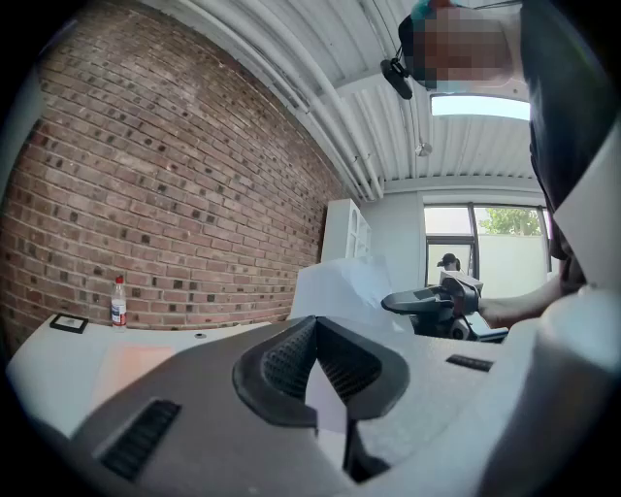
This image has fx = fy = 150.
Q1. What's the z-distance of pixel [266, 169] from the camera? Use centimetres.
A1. Around 94.4 centimetres.

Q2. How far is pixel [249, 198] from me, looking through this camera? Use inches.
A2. Pixel [249, 198] sits about 33.8 inches away.

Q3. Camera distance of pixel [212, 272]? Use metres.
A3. It's roughly 0.686 metres from the lens.

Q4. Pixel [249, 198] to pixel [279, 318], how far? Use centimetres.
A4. ~92.2 centimetres

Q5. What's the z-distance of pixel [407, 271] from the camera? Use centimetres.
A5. Looks like 207.5 centimetres.

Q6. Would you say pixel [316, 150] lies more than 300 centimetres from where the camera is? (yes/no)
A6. no

